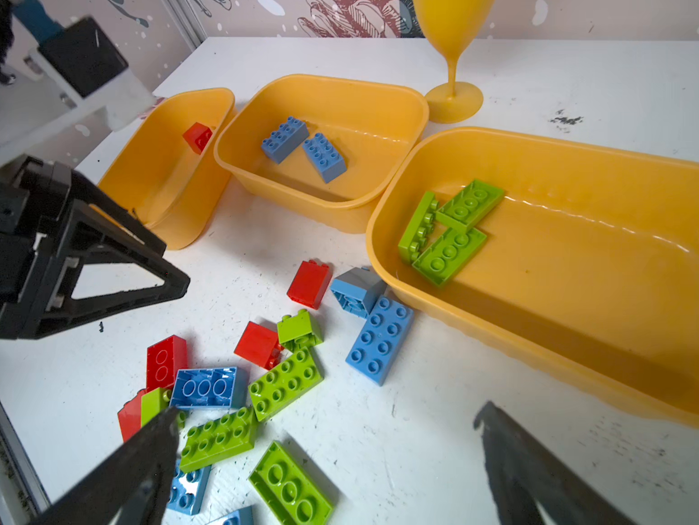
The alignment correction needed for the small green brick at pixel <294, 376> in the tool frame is 3.0 cm to the left and 12.9 cm down.
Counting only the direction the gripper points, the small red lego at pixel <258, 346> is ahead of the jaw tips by 15.7 cm.
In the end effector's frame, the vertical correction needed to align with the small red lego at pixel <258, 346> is 12.1 cm down.
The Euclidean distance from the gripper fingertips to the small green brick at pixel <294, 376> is 18.6 cm.
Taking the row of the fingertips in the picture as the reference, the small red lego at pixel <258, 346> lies above it.
